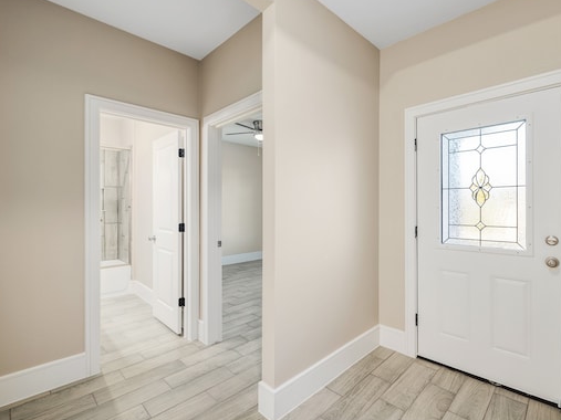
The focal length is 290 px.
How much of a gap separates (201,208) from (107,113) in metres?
1.09

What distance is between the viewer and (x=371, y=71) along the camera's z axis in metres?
2.52

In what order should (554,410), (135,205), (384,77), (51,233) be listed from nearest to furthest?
(554,410)
(51,233)
(384,77)
(135,205)

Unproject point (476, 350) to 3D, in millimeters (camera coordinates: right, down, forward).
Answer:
(1444, 1037, 2109)

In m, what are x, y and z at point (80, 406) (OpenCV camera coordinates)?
(-1.29, 1.27, 1.96)

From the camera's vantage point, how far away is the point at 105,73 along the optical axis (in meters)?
2.39

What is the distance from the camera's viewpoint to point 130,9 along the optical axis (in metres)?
2.22

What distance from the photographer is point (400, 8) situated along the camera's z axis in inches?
81.7

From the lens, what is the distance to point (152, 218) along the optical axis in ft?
12.3

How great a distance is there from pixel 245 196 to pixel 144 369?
16.1 ft

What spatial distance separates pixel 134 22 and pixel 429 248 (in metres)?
2.99

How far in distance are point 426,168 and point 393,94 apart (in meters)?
0.74

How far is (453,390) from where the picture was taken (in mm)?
1989

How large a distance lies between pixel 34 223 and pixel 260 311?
2.41 m

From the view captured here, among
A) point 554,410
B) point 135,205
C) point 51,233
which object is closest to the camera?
point 554,410

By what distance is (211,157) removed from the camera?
283cm

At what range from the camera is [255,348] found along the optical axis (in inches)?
105

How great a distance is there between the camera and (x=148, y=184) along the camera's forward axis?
3.86 m

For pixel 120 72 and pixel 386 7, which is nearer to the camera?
pixel 386 7

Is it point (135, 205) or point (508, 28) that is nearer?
point (508, 28)

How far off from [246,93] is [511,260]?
2.34 m

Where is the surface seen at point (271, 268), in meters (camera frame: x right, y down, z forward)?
(-0.05, 0.36, 1.81)
